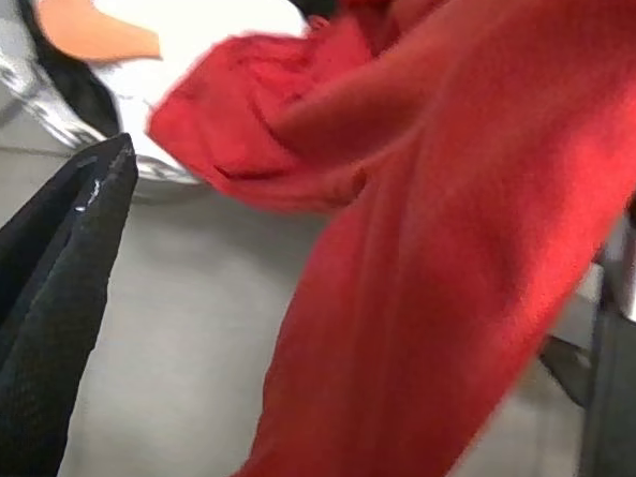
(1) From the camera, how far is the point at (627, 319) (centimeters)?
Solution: 44.2 centimeters
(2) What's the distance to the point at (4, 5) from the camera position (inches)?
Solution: 24.2 inches
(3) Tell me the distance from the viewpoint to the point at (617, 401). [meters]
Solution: 0.446 meters
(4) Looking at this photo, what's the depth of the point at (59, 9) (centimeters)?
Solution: 58.5 centimeters
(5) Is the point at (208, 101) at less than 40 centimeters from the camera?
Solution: no
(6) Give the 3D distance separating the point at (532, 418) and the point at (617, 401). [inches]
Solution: 17.5 inches
